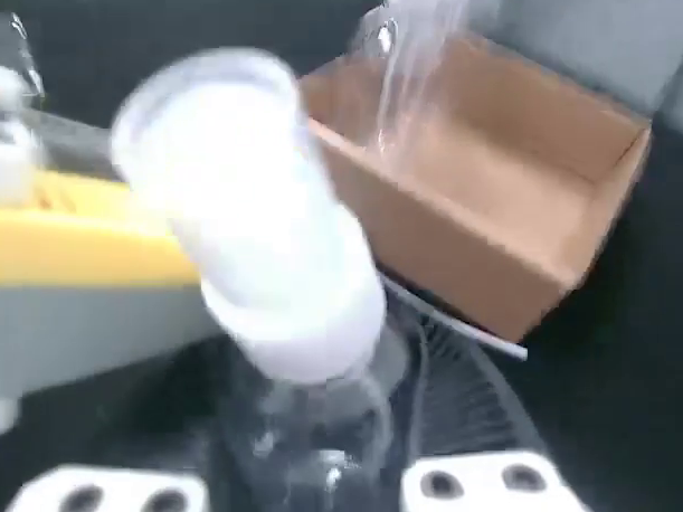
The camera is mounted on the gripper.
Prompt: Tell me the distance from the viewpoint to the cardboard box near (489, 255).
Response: The depth is 0.207 m.

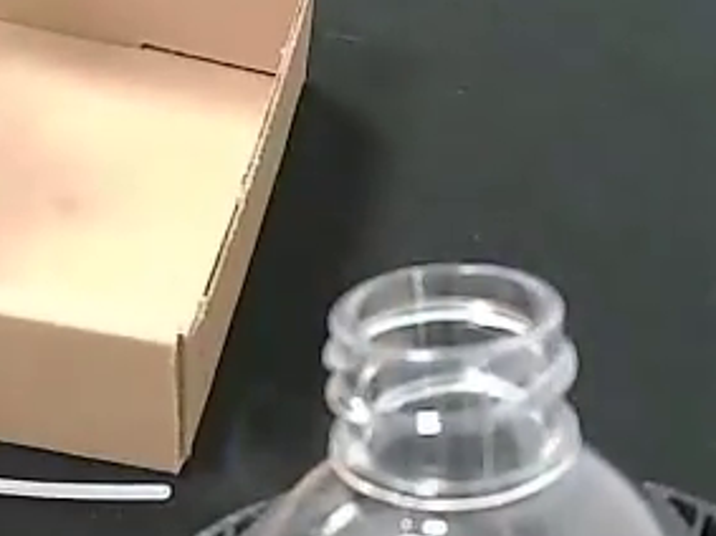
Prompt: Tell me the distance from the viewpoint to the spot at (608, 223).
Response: The depth is 0.329 m.

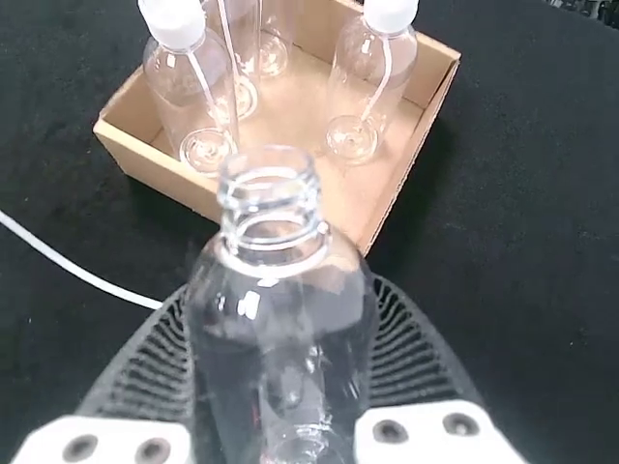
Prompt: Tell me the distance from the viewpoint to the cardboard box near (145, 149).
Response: The depth is 0.228 m.

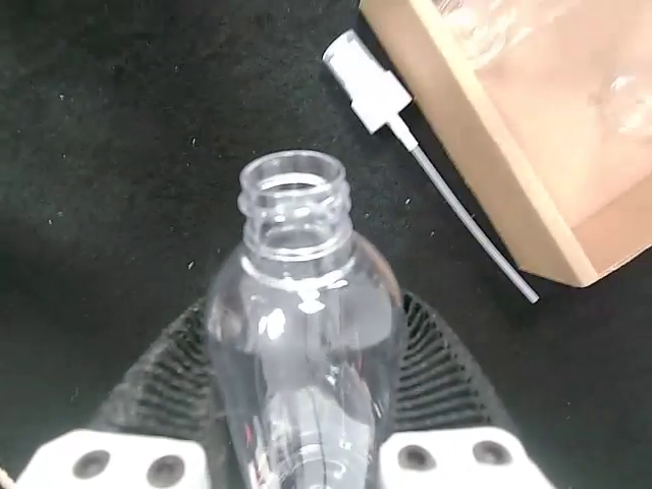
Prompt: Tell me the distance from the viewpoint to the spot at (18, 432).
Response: The depth is 0.224 m.

